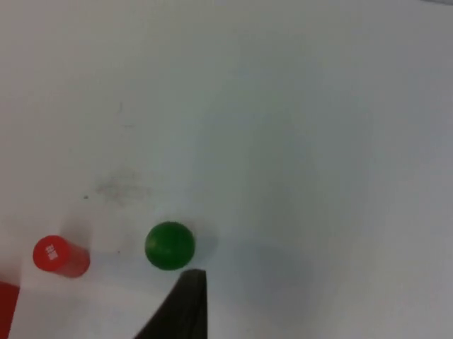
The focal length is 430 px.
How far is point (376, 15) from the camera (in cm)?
51.7
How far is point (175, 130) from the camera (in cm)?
45.1
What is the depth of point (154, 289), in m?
0.393
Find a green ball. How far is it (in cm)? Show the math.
Location: (170, 241)
Opposite edges: (145, 246), (195, 246)
Size in the image = 195 - 145 = 50 px
Real size: about 4.3 cm
Depth = focal length * real size / size in the image = 430 * 4.3 / 50 = 37.0 cm
